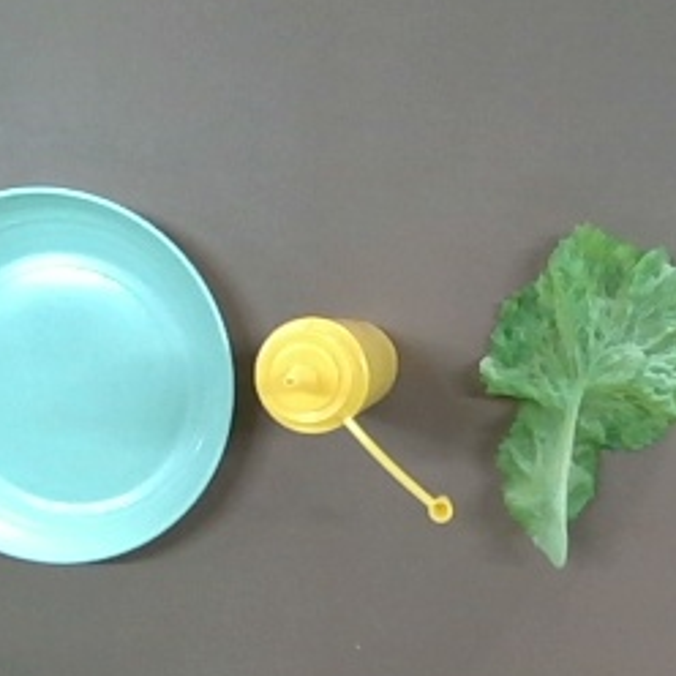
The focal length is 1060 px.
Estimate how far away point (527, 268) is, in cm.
56.3
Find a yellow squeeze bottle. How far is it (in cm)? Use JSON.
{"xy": [323, 369], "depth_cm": 42.8}
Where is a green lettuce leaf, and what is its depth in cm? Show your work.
Location: (606, 344)
Opposite edges: (499, 314), (651, 443)
Apparent size = sqrt((651 - 499)^2 + (443 - 314)^2) = 199 px
True size: about 10.7 cm
Distance = focal length * true size / apparent size = 1060 * 10.7 / 199 = 57.0 cm
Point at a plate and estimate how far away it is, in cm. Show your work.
Location: (50, 377)
Opposite edges: (50, 189), (50, 562)
Apparent size = 562 - 189 = 373 px
True size: about 19.9 cm
Distance = focal length * true size / apparent size = 1060 * 19.9 / 373 = 56.6 cm
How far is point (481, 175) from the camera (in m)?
0.556
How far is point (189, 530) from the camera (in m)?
0.595
